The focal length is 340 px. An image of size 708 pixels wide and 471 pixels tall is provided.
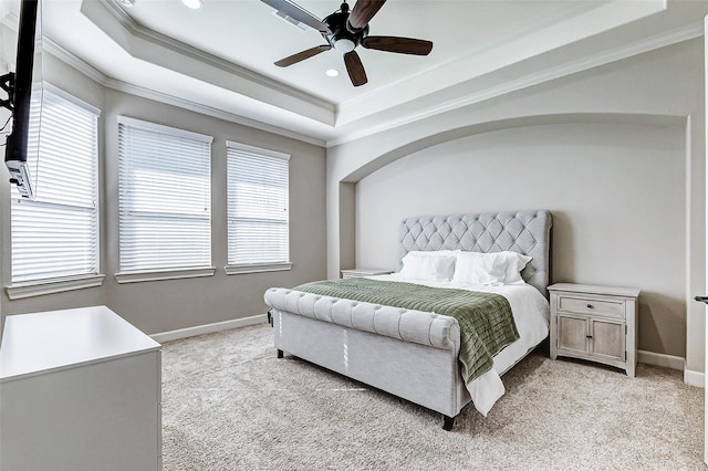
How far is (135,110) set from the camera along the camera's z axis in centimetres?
379

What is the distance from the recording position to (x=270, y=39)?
3.24 metres

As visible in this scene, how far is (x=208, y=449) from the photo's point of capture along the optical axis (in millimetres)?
1992

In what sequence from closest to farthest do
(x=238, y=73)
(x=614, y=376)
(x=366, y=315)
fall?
(x=366, y=315)
(x=614, y=376)
(x=238, y=73)

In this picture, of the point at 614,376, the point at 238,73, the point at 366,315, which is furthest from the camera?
the point at 238,73

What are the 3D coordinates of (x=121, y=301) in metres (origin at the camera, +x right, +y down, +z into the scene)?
(-2.49, 0.70, 3.67)

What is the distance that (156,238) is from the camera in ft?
13.0

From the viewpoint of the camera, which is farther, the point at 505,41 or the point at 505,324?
the point at 505,41

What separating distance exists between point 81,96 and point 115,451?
338 centimetres

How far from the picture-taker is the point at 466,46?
336 centimetres

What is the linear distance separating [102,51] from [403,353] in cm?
362

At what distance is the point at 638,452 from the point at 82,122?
5022 millimetres

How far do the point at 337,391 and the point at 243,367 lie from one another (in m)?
1.04

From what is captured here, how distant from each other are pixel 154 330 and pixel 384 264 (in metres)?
3.26

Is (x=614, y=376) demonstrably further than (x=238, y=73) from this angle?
No

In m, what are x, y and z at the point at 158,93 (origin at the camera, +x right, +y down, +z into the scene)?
(-2.23, -1.62, 3.91)

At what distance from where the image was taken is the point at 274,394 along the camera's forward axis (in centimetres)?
267

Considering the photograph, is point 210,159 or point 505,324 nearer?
point 505,324

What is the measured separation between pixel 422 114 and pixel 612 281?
2836mm

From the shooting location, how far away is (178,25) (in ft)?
10.1

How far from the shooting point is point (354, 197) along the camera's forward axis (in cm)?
592

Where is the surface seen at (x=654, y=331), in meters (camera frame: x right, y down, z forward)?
(2.87, 0.91, 3.28)

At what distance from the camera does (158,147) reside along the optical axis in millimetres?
3986
